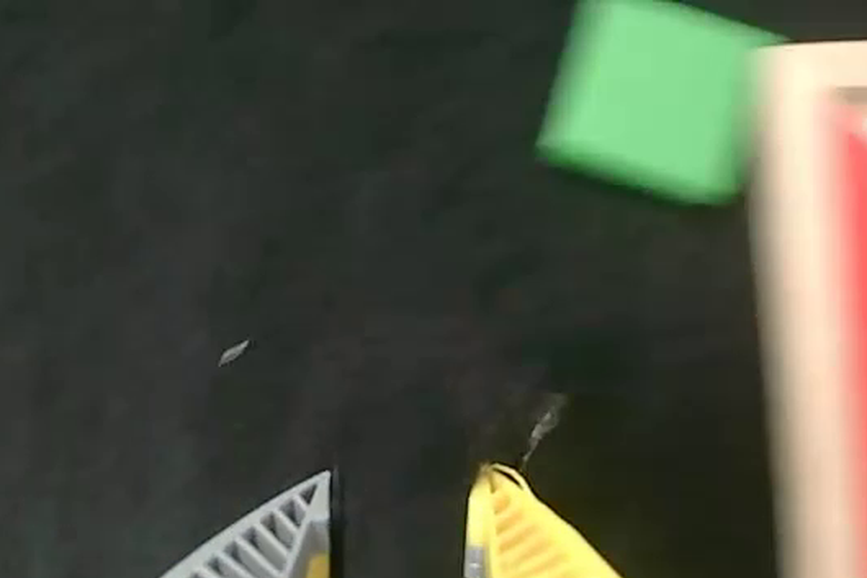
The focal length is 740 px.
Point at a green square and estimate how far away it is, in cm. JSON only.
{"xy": [645, 99], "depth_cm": 15.1}
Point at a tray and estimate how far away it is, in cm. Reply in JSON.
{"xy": [799, 328], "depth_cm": 15.0}
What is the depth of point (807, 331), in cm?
15.0
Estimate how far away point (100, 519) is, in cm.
16.3
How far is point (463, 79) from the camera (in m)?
0.162
